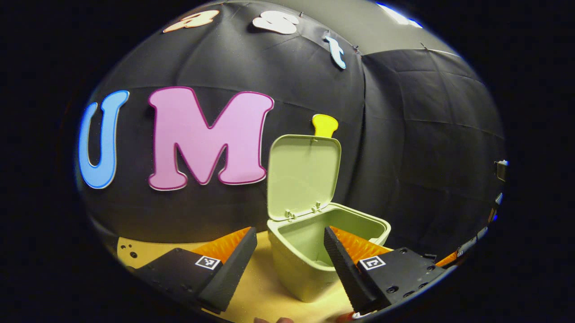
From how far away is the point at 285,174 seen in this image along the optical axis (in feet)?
0.894

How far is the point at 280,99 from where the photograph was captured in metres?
0.403

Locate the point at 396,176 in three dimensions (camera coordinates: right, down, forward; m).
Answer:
(0.631, 0.068, 0.667)

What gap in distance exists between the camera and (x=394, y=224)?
66.1cm

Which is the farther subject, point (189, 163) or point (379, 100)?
point (379, 100)

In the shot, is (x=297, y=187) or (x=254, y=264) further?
(x=254, y=264)

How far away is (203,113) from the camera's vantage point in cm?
29.3

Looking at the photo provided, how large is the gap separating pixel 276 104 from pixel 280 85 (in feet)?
0.258

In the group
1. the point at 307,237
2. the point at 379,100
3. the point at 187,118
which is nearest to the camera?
the point at 187,118

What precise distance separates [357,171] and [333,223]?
56.8cm

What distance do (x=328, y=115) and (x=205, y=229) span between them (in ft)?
2.211

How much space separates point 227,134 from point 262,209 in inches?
12.29

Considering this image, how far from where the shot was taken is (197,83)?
9.98 inches

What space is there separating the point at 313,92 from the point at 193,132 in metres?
0.437

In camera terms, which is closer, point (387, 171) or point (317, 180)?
point (317, 180)

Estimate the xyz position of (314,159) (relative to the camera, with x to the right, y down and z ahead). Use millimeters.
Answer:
(55, -14, 306)

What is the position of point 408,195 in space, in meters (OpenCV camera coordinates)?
(0.706, 0.202, 0.613)

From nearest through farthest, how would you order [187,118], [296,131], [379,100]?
[187,118] < [296,131] < [379,100]

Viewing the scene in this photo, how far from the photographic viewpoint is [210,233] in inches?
15.35

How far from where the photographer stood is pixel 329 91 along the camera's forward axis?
0.521 metres

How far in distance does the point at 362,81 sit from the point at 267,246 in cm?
109.8

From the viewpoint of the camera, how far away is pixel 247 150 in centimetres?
39.1

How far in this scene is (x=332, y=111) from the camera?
1.842 ft
